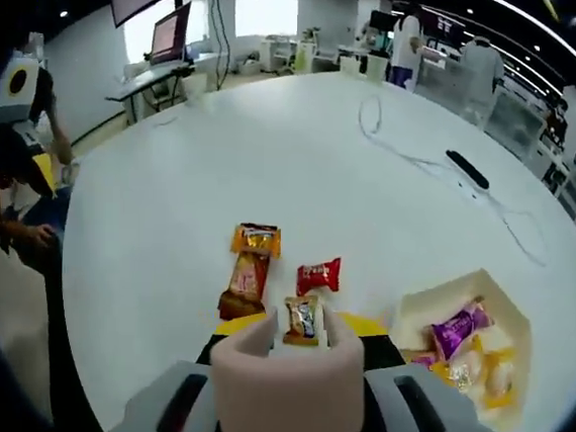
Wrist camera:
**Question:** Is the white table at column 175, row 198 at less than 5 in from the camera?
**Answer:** Nope

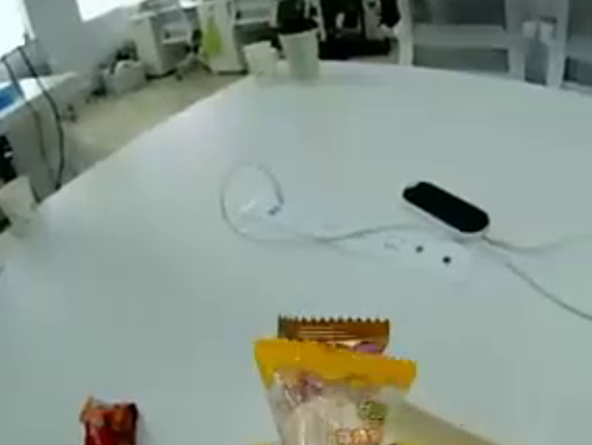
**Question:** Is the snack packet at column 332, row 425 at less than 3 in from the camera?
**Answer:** Nope

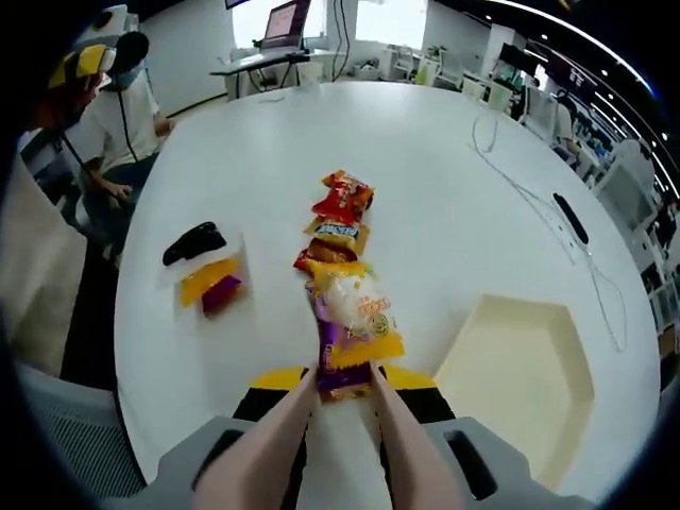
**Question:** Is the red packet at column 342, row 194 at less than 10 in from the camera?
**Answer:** Yep

